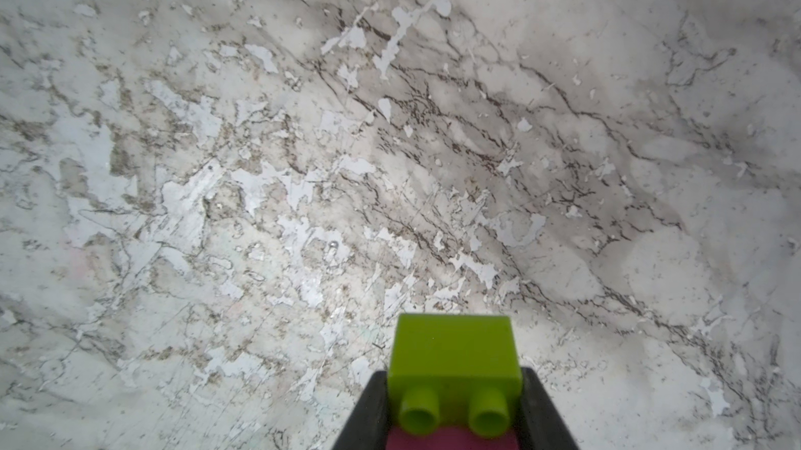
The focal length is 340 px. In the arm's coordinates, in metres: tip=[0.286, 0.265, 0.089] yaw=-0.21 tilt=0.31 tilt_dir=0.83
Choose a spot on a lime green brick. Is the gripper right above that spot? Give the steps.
Lime green brick: pixel (453, 376)
Going straight down, the gripper lands at: (445, 393)
Gap right in the picture: about 0.000 m
Gap up in the picture: about 0.016 m
Picture right, in the arm's axes = (cos(yaw), sin(yaw)) = (cos(-0.21), sin(-0.21)) = (0.978, -0.208)
Picture up, in the arm's axes = (-sin(yaw), cos(yaw)) = (0.208, 0.978)
Move = gap right * picture right + gap up * picture up = 0.000 * (0.978, -0.208) + 0.016 * (0.208, 0.978) = (0.003, 0.016) m
New position = tip + move = (0.286, 0.265) + (0.003, 0.016) = (0.289, 0.281) m
Length of the move = sqrt(0.003^2 + 0.016^2) = 0.016 m
Lined up (within 0.02 m)? 0.016 < 0.02, so yes
